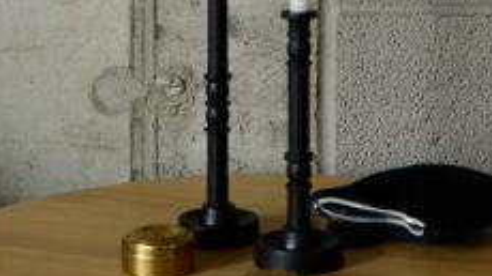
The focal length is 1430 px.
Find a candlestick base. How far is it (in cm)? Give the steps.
Pixel: (300, 251)
Edge pixels: (255, 251), (341, 253)
Size in pixels = sqrt((341 - 255)**2 + (253 - 251)**2) = 86 px
Real size ~ 6.7 cm
Depth = focal length * real size / size in pixels = 1430 * 6.7 / 86 = 111.4 cm
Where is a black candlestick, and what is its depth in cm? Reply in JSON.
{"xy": [217, 118], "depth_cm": 118.4}
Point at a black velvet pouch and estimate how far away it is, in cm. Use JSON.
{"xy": [422, 204], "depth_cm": 120.3}
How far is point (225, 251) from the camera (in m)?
1.180
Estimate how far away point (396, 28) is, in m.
1.453
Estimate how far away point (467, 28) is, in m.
1.456
